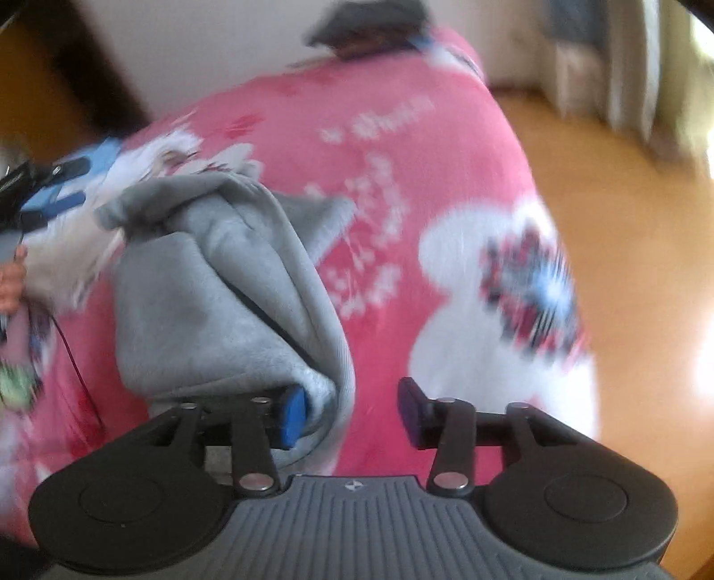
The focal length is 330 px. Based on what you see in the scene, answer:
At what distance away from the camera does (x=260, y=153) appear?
0.46 meters

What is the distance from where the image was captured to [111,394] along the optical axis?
0.950 feet

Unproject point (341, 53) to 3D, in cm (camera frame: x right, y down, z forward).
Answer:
(-3.2, -58.7, 61.1)

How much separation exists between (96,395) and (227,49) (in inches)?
69.32

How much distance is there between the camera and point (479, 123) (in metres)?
0.38

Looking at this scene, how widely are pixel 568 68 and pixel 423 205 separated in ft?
4.55

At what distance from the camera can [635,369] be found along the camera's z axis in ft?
1.88

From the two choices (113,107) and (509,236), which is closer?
(509,236)

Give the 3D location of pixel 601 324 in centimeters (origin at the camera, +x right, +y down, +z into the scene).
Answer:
(61.7, 5.1, 65.7)

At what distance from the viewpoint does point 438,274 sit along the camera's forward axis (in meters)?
0.27

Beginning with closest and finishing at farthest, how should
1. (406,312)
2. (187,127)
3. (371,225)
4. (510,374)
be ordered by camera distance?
1. (510,374)
2. (406,312)
3. (371,225)
4. (187,127)

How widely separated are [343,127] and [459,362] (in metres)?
0.38

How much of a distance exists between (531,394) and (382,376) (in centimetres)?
10.9

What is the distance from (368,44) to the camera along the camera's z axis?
0.58 meters

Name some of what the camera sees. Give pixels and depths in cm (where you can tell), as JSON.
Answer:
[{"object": "grey garment", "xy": [214, 285]}, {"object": "pink flowered bed cover", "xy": [401, 187], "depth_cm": 34.1}]

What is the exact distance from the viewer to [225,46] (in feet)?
4.03

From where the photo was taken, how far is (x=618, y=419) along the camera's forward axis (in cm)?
53.4

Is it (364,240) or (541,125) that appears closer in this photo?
(364,240)
